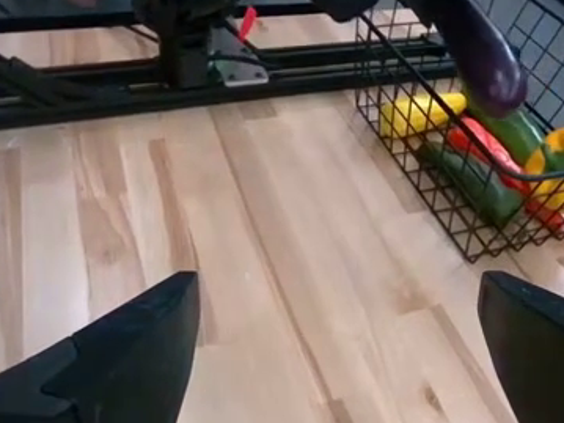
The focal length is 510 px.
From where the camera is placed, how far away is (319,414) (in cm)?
33.9

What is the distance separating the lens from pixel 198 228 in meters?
0.44

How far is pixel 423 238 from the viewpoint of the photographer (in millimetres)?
457

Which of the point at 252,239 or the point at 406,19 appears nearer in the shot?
the point at 252,239

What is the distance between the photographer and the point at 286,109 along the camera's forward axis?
57.3cm

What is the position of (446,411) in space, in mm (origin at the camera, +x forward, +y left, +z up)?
(348, -114, -138)

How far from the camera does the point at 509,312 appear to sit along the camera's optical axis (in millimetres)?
92

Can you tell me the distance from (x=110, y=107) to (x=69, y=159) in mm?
75

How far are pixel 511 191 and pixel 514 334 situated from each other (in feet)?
1.33

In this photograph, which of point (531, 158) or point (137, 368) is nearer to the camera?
point (137, 368)

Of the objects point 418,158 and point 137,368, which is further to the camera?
point 418,158

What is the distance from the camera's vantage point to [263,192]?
478 mm

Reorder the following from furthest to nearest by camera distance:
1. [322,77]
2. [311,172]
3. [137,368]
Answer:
[322,77]
[311,172]
[137,368]

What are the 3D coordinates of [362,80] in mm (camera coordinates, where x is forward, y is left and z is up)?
(610, -97, 156)

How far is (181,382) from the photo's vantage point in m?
0.10

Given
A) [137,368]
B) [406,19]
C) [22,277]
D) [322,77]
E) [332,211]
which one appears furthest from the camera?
[406,19]

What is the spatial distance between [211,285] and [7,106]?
0.930 ft

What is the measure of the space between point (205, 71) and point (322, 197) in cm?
18.9

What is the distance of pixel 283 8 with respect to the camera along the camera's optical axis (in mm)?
737

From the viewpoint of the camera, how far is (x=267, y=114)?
562 millimetres

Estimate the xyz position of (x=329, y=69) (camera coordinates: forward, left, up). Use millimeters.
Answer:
(607, -57, 168)

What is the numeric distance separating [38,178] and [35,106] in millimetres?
86

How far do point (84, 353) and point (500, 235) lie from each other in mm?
454
